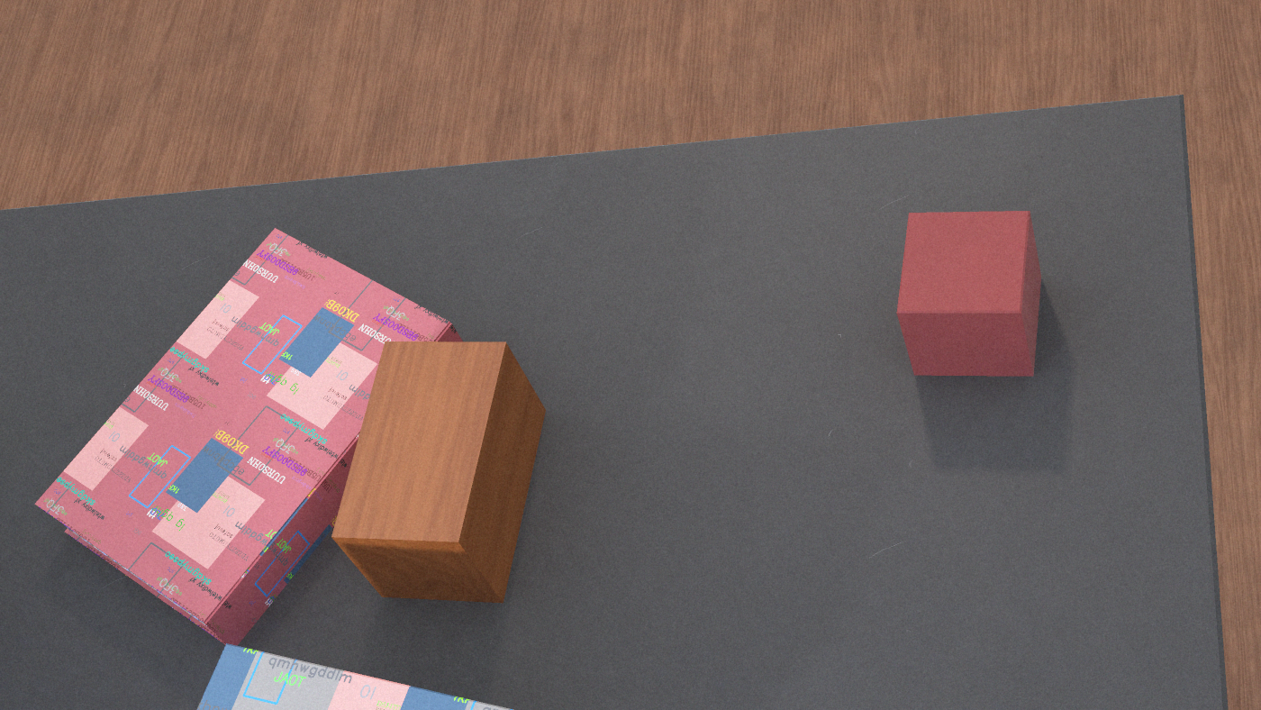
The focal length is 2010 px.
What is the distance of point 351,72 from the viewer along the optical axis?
2168 millimetres

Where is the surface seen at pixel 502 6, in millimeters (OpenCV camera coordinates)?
(-138, -375, 2161)

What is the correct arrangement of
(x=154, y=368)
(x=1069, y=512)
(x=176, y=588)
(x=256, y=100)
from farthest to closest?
(x=256, y=100) → (x=154, y=368) → (x=176, y=588) → (x=1069, y=512)

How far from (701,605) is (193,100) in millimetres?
1507

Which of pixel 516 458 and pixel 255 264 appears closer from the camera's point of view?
pixel 516 458

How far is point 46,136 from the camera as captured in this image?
2.24 metres

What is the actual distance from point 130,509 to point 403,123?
1.23 meters

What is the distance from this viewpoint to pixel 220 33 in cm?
225.6

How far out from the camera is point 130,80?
2.25 meters

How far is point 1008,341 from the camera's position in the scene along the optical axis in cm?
84.1

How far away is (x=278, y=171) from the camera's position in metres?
2.12

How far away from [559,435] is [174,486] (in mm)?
178

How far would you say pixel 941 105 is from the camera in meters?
1.93

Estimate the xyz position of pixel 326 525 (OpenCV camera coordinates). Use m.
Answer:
(-0.138, 0.078, 0.913)

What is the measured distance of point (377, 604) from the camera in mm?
889

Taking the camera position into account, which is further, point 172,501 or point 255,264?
point 255,264

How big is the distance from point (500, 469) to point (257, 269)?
18.7 cm
